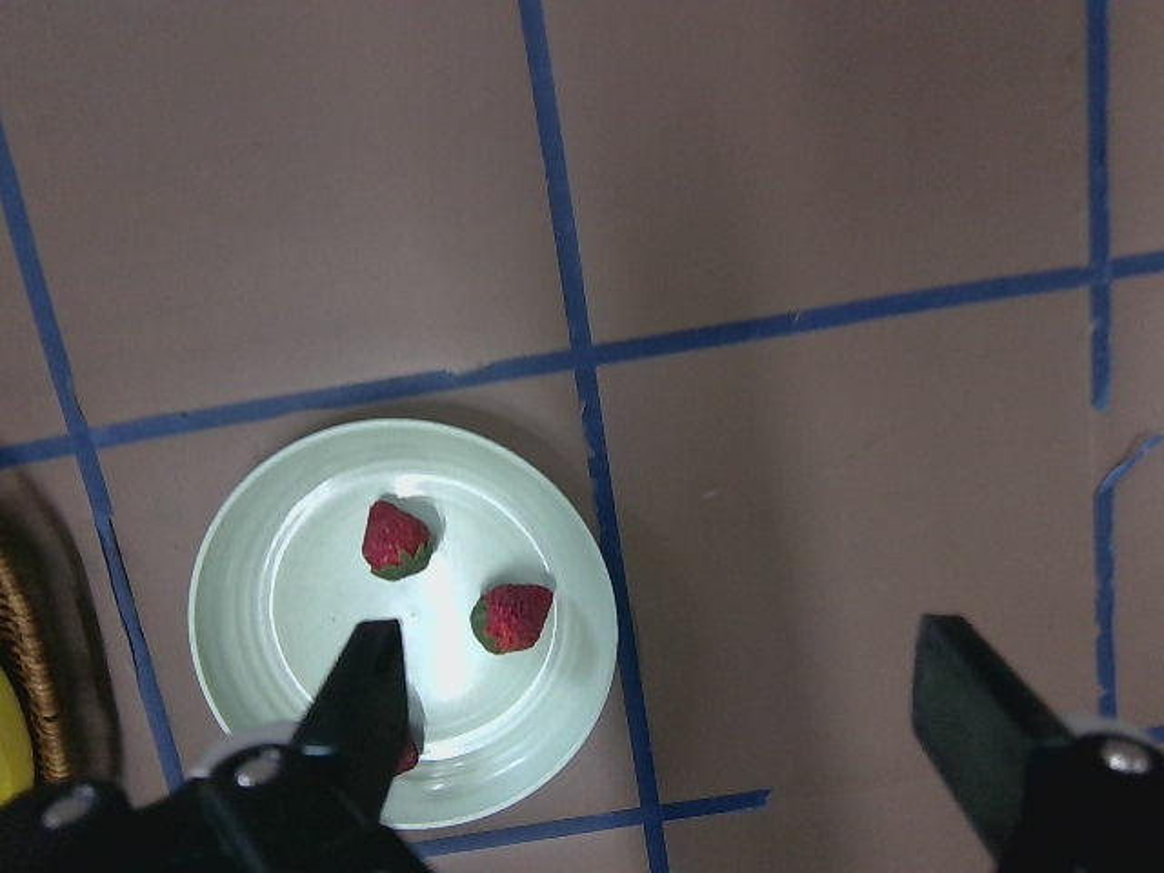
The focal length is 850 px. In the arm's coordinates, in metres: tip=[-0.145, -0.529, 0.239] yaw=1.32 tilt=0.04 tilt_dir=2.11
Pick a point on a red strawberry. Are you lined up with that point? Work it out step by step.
Red strawberry: pixel (506, 619)
Spot straight below the gripper: (617, 425)
Error right in the image ~ -0.052 m
Error up in the image ~ -0.083 m
Image right, in the arm's axes = (cos(yaw), sin(yaw)) = (cos(1.32), sin(1.32)) = (0.248, 0.969)
Image up, in the arm's axes = (-sin(yaw), cos(yaw)) = (-0.969, 0.248)
Move = error right * image right + error up * image up = -0.052 * (0.248, 0.969) + (-0.083) * (-0.969, 0.248) = (0.068, -0.071) m
New position = tip + move = (-0.145, -0.529) + (0.068, -0.071) = (-0.077, -0.600) m
Distance to move = sqrt(0.068**2 + (-0.071)**2) = 0.098 m
Lined up (within 0.02 m)? 0.098 >= 0.02, so no
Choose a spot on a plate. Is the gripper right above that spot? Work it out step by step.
Plate: pixel (280, 590)
Spot straight below the gripper: (617, 425)
Error right in the image ~ -0.161 m
Error up in the image ~ -0.076 m
Image right, in the arm's axes = (cos(yaw), sin(yaw)) = (cos(1.32), sin(1.32)) = (0.248, 0.969)
Image up, in the arm's axes = (-sin(yaw), cos(yaw)) = (-0.969, 0.248)
Move = error right * image right + error up * image up = -0.161 * (0.248, 0.969) + (-0.076) * (-0.969, 0.248) = (0.034, -0.175) m
New position = tip + move = (-0.145, -0.529) + (0.034, -0.175) = (-0.111, -0.704) m
Distance to move = sqrt(0.034**2 + (-0.175)**2) = 0.178 m
Lined up (within 0.02 m)? 0.178 >= 0.02, so no
